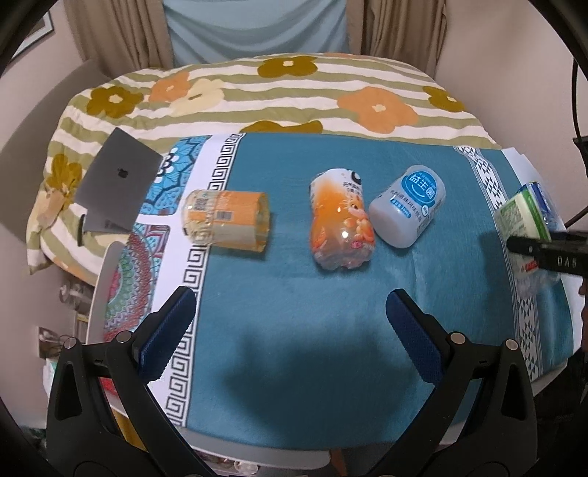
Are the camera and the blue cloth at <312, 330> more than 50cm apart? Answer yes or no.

No.

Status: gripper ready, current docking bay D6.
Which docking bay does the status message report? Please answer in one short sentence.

The status message reports docking bay D6.

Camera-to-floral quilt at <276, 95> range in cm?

70.5cm.

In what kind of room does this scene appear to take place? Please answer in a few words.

A bedroom.

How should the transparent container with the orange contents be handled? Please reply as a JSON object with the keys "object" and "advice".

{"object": "transparent container with orange contents", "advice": "Grip it gently around the sides and avoid squeezing it, so that it is not crushed."}

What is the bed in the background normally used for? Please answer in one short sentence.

A bed is normally used for sleeping or resting.

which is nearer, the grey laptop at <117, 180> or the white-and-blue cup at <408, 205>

The white-and-blue cup.

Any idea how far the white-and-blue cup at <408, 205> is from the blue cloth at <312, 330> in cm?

14.5cm.

